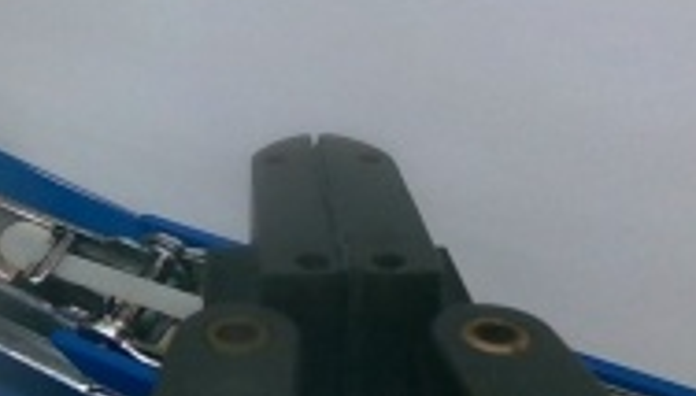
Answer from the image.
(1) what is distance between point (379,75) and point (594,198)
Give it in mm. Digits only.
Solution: 56
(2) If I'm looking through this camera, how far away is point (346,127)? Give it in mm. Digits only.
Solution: 181
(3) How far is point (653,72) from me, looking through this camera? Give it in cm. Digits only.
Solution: 20.5
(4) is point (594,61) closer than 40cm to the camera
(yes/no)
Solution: yes
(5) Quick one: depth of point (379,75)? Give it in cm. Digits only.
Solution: 19.4
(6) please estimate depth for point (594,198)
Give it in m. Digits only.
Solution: 0.174
